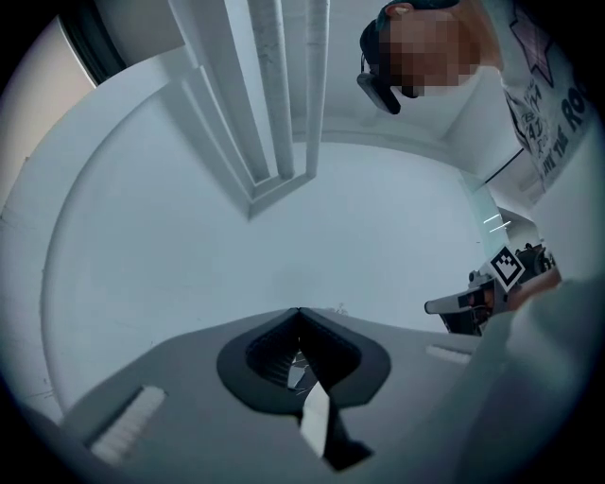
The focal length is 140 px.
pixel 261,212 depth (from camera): 43 inches
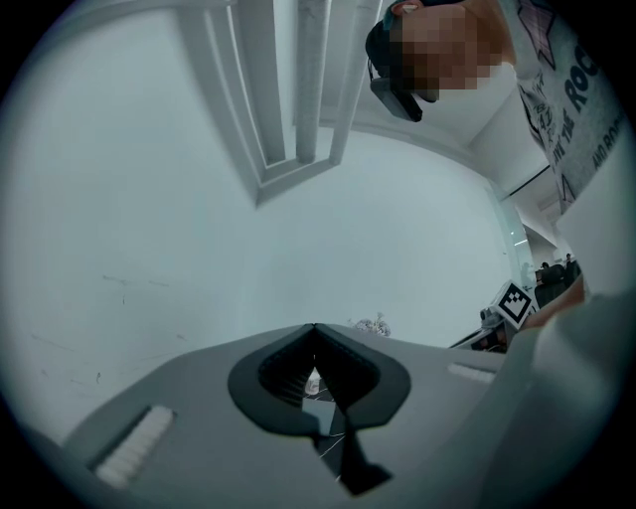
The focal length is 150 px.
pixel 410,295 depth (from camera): 29 inches
